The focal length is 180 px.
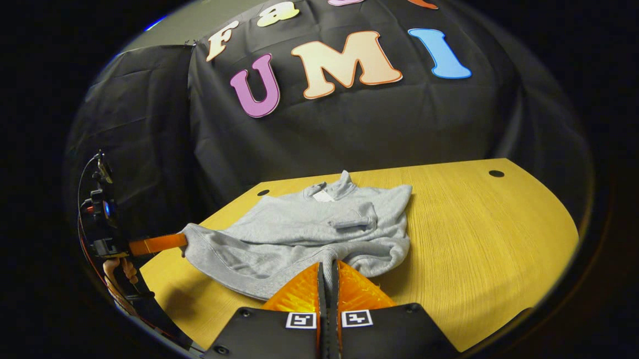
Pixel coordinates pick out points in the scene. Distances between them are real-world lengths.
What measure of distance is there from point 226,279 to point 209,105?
1029 mm

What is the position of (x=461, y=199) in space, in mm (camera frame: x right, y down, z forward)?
(321, 48, 303)

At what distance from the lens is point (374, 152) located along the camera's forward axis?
618mm

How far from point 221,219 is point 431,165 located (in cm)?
78.8

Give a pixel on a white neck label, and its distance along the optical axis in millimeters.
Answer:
[321, 196], 504 millimeters

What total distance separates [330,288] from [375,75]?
2.165 ft

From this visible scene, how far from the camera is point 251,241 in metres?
0.34

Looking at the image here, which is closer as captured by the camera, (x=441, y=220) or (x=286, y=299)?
(x=286, y=299)

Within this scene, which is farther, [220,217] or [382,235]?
[220,217]

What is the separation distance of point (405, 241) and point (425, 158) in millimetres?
476

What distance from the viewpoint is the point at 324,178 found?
2.307 feet

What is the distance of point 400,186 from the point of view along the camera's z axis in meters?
0.39

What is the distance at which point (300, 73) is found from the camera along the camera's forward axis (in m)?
0.58

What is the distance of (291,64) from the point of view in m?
0.57

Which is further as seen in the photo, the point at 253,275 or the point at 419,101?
the point at 419,101

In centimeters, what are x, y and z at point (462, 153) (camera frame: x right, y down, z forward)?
(53.0, -11.8, 49.2)

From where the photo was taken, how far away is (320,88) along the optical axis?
57.9 cm

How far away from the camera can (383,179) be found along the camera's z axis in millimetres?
543
